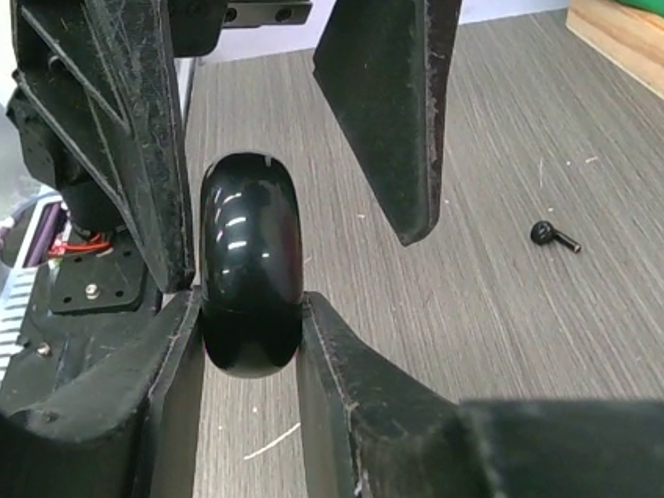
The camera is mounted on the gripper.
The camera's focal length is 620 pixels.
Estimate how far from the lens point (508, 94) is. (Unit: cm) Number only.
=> 56.7
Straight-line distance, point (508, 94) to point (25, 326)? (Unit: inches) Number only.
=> 17.7
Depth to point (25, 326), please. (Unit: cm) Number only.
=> 42.4
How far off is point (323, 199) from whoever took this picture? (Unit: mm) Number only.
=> 495
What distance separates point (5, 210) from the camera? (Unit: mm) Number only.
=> 525
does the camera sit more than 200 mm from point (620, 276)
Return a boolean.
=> true
